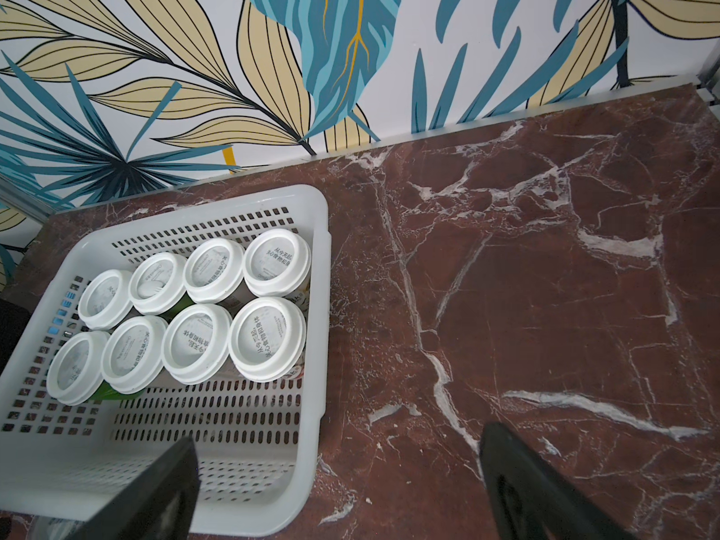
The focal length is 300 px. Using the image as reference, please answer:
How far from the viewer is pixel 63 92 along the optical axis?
1.407 ft

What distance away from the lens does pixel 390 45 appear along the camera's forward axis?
0.382 m

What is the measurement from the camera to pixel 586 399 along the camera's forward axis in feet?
0.868

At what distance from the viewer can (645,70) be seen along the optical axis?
1.331 feet

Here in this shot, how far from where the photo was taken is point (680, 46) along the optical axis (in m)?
0.382

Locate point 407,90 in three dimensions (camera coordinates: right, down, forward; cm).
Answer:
(6.6, -23.5, 42.7)

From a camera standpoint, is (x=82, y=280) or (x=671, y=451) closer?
(x=671, y=451)

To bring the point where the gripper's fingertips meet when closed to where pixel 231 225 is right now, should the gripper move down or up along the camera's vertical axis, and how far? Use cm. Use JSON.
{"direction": "up", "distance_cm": 9.7}

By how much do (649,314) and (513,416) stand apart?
145 millimetres

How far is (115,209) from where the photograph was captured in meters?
0.571

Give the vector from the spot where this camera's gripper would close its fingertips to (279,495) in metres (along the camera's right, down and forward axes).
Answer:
(-0.046, 0.084, 0.095)

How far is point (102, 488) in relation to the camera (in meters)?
0.233

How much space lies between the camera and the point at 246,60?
0.394 metres

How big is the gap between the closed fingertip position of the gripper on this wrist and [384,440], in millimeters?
212

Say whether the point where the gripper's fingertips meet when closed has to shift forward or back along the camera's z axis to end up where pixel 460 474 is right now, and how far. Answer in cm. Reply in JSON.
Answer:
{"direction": "forward", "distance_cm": 16.4}

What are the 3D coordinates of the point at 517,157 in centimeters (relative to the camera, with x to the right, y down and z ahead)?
(19.4, -13.0, 38.9)

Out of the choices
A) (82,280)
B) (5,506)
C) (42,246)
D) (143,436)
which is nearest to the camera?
(5,506)

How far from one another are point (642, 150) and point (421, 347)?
12.53 inches

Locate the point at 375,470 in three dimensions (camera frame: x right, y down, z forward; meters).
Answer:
(0.013, 0.165, 0.273)

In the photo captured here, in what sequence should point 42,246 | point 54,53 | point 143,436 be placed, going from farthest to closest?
point 42,246 > point 54,53 > point 143,436

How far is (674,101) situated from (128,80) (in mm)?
704

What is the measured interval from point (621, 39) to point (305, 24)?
377mm

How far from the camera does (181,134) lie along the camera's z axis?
1.595ft

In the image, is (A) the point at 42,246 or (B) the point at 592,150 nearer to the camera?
(B) the point at 592,150

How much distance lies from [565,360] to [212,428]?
0.351 m

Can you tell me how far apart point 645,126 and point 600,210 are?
0.408 ft

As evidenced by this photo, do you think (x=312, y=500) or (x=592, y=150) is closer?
(x=312, y=500)
